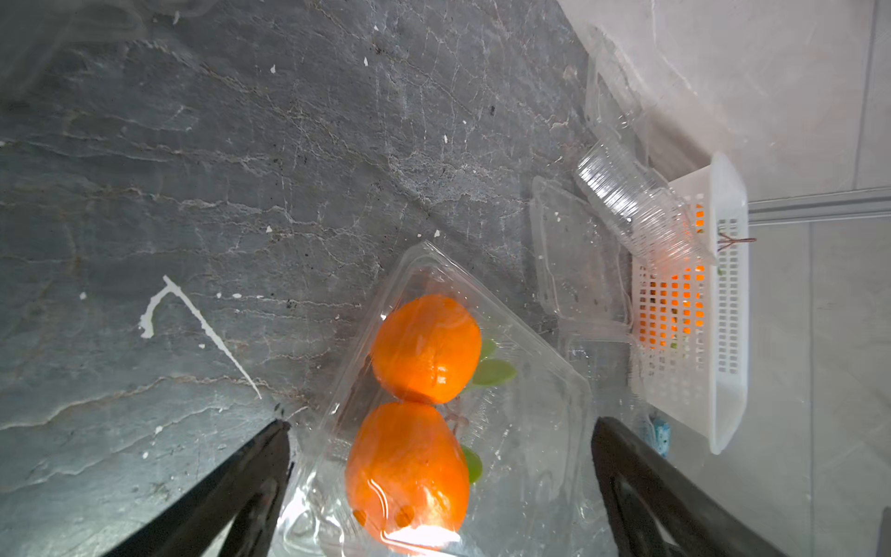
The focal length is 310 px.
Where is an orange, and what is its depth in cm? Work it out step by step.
Location: (426, 347)
Edge pixels: (380, 327), (475, 369)
Size in the image = √((475 - 380)² + (369 - 327)²) = 104 px
Actual size ≈ 5.6 cm
Depth = focal length × actual size / size in the image = 310 × 5.6 / 104 = 16.7 cm
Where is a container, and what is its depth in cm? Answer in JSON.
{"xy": [531, 409], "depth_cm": 30.9}
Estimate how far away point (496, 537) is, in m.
0.276
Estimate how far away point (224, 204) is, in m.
0.151
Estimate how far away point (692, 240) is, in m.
0.387
